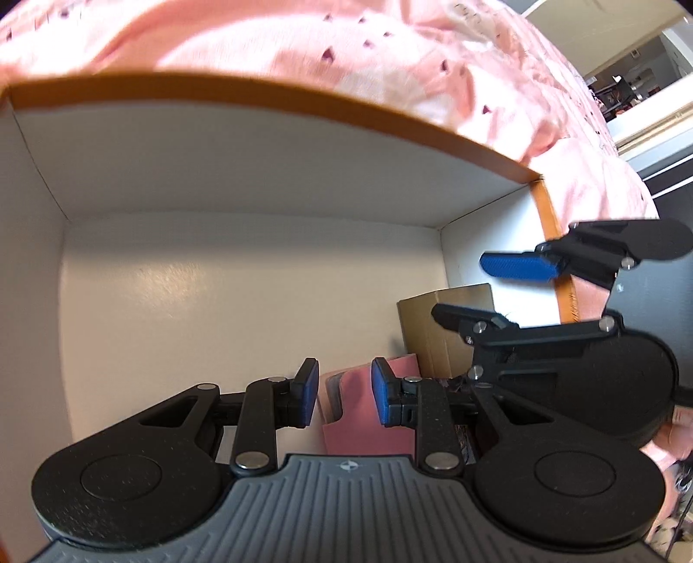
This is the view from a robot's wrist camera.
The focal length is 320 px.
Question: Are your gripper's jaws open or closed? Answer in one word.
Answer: Open

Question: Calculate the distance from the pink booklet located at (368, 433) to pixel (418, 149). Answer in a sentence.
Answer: The pink booklet located at (368, 433) and pixel (418, 149) sit about 16.5cm from each other.

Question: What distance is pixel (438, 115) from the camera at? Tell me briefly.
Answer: The range from the camera to pixel (438, 115) is 26.1cm.

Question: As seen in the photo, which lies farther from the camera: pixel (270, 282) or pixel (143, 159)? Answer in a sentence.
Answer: Of pixel (270, 282) and pixel (143, 159), the one sitting further away is pixel (270, 282).

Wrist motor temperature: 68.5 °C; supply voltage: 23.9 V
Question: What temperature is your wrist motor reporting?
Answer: My wrist motor is reporting 68.5 °C.

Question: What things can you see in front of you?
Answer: I can see a pink item, a brown box, a white container with a brown rim, pink patterned fabric and parts of black grippers.

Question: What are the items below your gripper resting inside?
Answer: A white drawer or open box

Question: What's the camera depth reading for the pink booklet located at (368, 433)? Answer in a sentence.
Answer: The camera depth at the pink booklet located at (368, 433) is 18.6cm.

